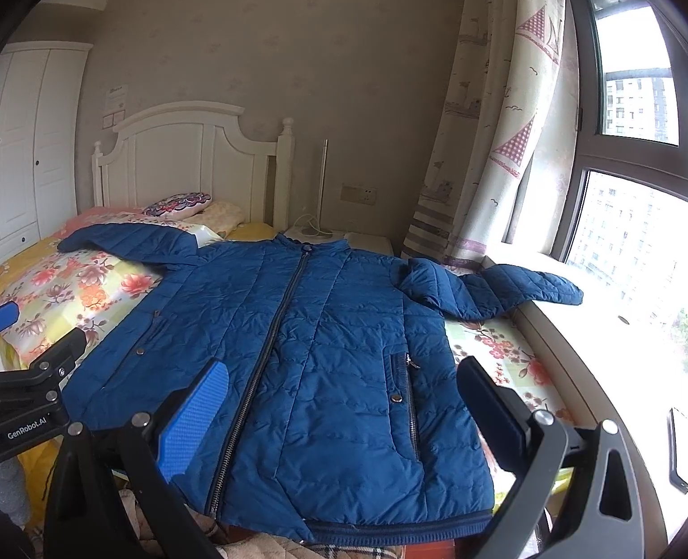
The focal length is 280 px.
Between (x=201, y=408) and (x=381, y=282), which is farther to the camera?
(x=381, y=282)

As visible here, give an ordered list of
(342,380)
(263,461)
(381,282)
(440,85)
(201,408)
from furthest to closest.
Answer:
(440,85) → (381,282) → (342,380) → (263,461) → (201,408)

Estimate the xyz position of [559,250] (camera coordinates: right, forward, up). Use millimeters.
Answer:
(802, 794, 111)

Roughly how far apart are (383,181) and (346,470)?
125.3cm

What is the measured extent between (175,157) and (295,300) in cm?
132.8

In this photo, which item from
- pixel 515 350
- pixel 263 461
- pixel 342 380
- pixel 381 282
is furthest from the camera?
pixel 381 282

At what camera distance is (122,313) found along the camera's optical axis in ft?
1.194

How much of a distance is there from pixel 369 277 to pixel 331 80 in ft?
3.460

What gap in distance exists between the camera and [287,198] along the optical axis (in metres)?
1.285

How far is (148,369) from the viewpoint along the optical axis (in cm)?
25.5

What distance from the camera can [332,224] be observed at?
1364mm

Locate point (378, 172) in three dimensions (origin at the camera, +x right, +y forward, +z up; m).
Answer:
(0.164, 1.238, 0.510)

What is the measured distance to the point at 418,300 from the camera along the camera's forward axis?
18.76 inches

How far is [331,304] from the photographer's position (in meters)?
0.446

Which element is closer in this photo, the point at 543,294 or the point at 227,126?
the point at 543,294

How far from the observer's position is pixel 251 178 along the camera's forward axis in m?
1.245

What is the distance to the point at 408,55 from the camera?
3.137 ft

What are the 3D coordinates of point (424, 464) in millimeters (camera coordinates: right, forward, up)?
(75, 208, -172)

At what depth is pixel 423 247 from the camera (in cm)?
104.5

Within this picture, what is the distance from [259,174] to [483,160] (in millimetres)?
1028

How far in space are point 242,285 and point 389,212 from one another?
3.291 feet

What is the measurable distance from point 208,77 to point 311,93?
59.7 cm

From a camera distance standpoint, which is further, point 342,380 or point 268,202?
point 268,202
